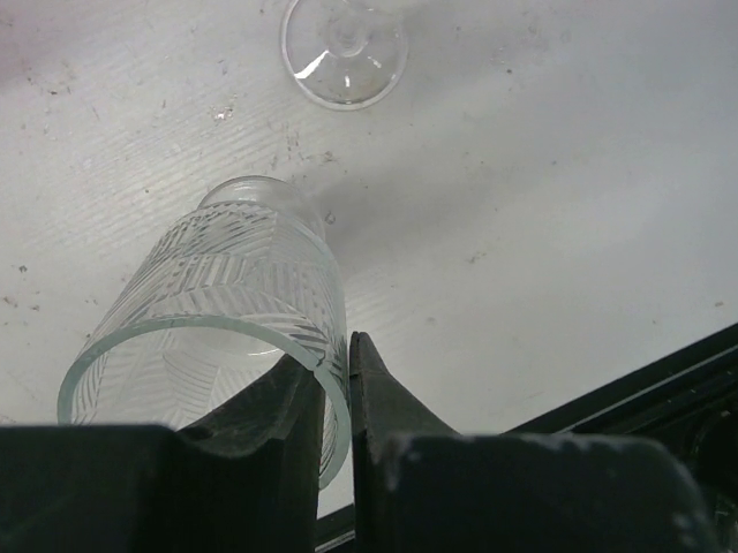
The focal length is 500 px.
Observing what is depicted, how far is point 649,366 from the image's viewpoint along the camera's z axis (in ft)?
1.10

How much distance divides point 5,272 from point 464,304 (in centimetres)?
26.3

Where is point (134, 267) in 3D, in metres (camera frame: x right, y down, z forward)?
(-0.132, -0.005, 0.277)

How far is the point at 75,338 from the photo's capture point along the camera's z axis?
280 mm

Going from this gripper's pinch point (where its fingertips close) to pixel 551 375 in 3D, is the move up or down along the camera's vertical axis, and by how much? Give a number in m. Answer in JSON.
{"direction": "down", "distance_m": 0.045}

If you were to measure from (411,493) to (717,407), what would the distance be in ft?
1.28

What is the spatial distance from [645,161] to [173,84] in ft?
0.90

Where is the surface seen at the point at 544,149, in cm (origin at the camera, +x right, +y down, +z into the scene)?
(10.2, -7.4, 29.4)

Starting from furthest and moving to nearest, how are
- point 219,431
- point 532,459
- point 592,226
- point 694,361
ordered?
point 694,361
point 592,226
point 219,431
point 532,459

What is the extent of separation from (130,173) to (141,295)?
17.6 centimetres

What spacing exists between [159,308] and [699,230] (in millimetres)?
332

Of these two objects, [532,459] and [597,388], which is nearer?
[532,459]

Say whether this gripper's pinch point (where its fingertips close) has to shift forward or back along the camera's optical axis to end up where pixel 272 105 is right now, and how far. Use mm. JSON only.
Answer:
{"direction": "forward", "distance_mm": 120}

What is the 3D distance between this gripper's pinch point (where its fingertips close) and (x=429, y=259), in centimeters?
15.9

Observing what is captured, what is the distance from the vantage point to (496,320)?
0.31 metres

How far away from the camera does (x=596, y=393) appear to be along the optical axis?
1.095ft

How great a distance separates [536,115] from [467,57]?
5.2 centimetres

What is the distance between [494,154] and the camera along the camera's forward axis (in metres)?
0.29

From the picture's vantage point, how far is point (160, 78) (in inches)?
10.19

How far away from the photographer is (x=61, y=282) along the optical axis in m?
0.27

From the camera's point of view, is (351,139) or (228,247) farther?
(351,139)

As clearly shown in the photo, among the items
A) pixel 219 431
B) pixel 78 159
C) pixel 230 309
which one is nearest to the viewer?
pixel 219 431

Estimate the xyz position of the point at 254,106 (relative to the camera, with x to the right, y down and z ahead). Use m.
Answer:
(-0.062, -0.092, 0.268)

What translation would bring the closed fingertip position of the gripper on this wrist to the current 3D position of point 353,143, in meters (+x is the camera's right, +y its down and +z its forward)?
(0.000, -0.093, 0.130)

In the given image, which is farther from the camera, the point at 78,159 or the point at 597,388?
the point at 597,388

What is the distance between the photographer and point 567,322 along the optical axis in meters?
0.32

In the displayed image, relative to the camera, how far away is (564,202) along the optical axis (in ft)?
0.99
